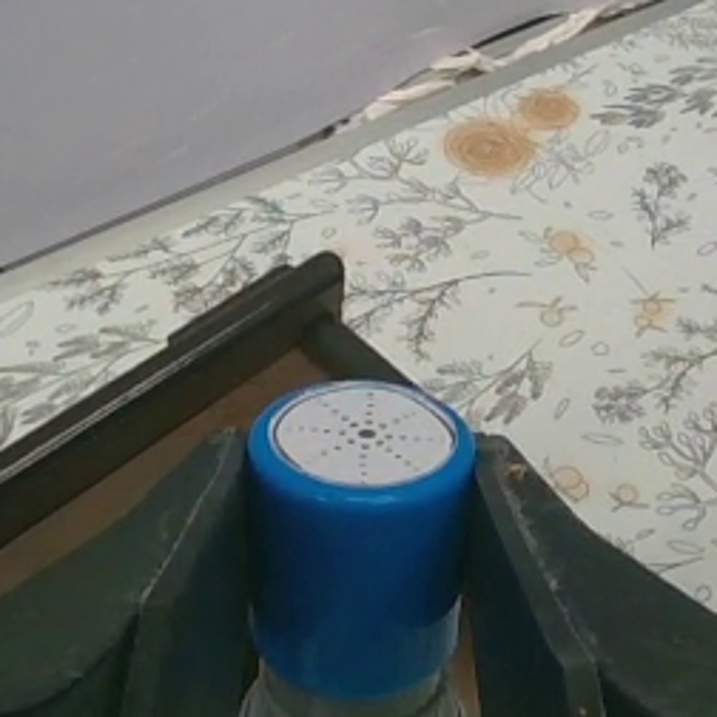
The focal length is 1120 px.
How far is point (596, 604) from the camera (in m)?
0.09
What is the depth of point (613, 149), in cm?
49.6
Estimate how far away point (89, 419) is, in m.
0.21
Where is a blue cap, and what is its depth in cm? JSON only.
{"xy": [362, 468], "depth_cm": 12.7}
